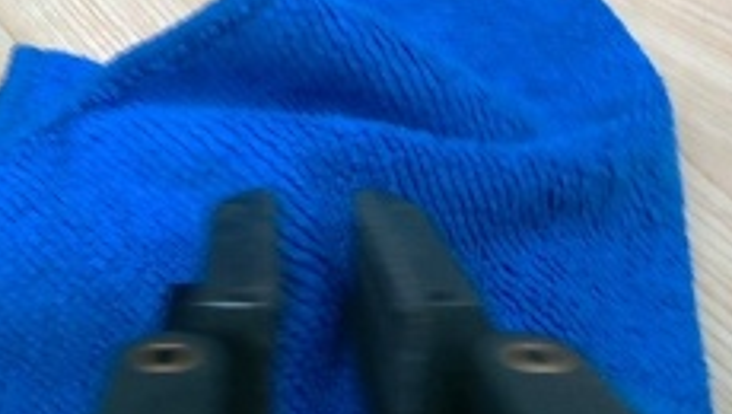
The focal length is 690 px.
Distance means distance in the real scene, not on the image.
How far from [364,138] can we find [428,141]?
10 mm

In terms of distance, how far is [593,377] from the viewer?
0.067 m

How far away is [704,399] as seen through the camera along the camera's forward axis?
12.8 centimetres

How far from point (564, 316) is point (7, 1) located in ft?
0.570

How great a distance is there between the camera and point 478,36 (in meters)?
0.172

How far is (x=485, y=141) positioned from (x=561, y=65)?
0.191ft

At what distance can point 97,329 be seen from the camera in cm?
8.6

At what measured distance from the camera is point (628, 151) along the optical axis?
0.437 feet

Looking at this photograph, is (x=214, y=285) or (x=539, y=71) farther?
(x=539, y=71)

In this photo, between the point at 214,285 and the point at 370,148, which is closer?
the point at 214,285

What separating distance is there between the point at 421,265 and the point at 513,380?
20 mm

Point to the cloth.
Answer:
(469,62)

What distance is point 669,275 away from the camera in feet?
0.432

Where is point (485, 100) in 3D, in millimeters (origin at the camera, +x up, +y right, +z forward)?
(18, 19, 120)

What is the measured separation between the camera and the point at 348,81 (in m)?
0.107

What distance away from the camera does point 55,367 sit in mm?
85

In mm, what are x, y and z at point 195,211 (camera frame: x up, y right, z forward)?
(-1, -23, 93)
